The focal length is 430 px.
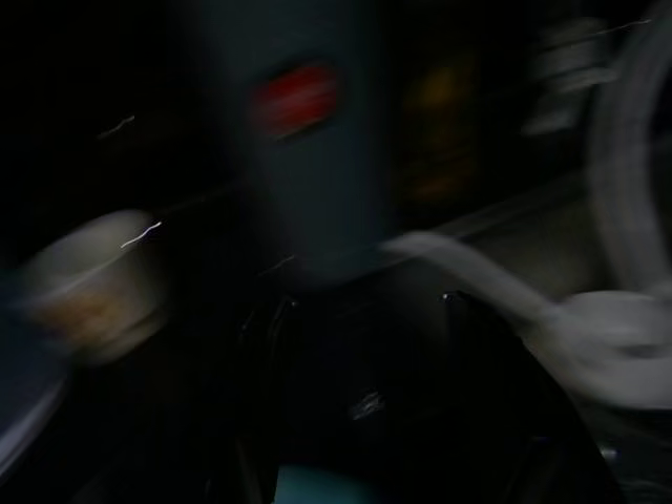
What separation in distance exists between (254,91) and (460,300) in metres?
0.19

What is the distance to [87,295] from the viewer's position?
26.8 centimetres

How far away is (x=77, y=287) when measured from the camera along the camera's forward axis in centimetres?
26.5

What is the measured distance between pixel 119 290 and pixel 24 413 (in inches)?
3.40

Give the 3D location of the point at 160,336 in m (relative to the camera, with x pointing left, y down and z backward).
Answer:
(0.124, 0.059, -0.295)

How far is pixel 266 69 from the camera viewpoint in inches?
9.01

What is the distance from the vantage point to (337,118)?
254 mm

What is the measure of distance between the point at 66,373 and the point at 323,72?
0.811 feet

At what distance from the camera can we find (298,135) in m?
0.26

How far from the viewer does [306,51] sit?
229 mm

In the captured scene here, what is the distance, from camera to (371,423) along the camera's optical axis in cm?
22.1

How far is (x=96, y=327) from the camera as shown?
27.8 centimetres

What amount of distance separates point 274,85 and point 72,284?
175 millimetres

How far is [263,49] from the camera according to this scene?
0.731 ft

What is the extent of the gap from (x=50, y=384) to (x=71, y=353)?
0.080 ft

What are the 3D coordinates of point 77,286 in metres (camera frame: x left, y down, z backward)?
(0.164, 0.022, -0.265)

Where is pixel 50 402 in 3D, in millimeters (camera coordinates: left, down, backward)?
(174, 92, -257)

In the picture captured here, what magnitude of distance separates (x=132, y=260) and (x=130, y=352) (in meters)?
0.06
